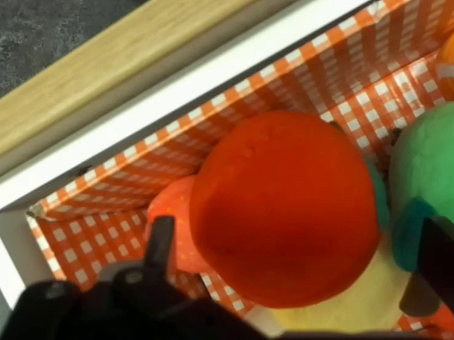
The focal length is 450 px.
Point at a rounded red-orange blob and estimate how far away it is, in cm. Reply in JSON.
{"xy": [284, 228], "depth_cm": 17.0}
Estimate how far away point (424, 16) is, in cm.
16.8
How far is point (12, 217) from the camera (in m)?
0.22
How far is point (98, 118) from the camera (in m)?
0.18
